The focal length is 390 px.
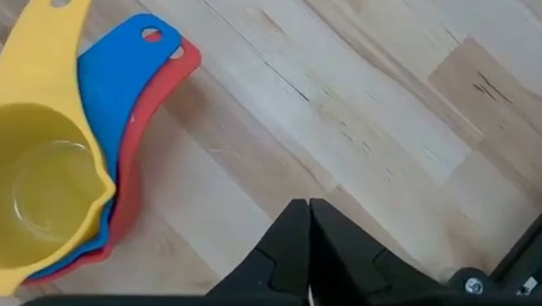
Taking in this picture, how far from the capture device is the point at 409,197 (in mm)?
236

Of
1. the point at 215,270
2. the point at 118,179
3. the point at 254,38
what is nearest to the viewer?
the point at 118,179

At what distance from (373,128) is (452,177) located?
0.056 metres

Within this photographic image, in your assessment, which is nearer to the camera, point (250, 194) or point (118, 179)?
point (118, 179)

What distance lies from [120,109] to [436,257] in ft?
0.630

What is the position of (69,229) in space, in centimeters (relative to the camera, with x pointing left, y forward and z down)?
(10.7, 20.8, 4.0)

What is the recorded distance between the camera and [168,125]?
0.235m

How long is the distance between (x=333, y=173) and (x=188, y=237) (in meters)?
0.092

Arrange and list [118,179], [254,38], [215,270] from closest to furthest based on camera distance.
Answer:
[118,179], [215,270], [254,38]

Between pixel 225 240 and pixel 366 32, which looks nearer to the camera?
pixel 225 240

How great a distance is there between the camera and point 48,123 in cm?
18.9

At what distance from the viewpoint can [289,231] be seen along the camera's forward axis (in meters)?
0.084

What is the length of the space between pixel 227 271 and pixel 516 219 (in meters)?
0.176

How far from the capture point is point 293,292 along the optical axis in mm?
61

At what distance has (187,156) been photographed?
233mm

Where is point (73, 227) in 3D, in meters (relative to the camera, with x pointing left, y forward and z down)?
(0.105, 0.208, 0.040)

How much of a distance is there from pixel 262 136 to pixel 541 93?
182 millimetres

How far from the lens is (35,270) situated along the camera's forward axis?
0.161 m

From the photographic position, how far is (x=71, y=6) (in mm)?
190

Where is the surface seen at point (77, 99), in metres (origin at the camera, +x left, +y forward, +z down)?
(0.086, 0.175, -0.024)

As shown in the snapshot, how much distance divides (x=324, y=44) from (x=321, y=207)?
17.2 centimetres

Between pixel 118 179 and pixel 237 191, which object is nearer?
pixel 118 179

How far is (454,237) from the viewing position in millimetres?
234
